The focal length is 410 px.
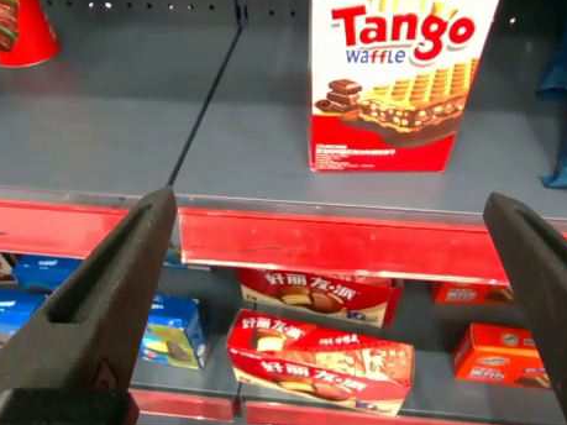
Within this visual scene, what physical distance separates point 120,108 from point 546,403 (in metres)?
0.663

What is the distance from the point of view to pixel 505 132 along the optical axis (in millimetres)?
329

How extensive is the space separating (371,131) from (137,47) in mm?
315

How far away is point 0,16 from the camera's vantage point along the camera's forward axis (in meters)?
0.408

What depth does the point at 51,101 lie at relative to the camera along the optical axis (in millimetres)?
388

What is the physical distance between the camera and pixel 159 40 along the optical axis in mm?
472

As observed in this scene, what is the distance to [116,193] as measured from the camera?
300 millimetres

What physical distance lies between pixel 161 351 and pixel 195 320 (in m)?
0.092

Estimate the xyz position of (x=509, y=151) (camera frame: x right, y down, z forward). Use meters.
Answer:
(0.180, -0.049, 0.313)

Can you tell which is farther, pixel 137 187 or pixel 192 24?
pixel 192 24

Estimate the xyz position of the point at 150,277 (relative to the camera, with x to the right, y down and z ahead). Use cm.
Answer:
(-3.3, 1.6, 10.4)

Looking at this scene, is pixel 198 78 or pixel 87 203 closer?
pixel 87 203

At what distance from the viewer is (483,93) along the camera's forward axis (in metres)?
0.368

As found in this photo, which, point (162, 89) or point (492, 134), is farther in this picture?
point (162, 89)

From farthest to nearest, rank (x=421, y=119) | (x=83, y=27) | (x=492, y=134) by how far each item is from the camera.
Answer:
(x=83, y=27)
(x=492, y=134)
(x=421, y=119)

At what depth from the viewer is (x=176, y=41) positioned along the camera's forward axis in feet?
1.536

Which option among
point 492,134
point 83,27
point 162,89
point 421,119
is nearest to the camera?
point 421,119

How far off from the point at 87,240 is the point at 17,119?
151mm

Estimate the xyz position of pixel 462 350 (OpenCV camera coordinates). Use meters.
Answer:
(0.257, 0.198, 0.566)

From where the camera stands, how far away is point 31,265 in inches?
24.77

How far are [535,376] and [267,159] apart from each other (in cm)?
49.9

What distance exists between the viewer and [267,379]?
0.576 m

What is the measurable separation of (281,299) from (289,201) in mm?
412
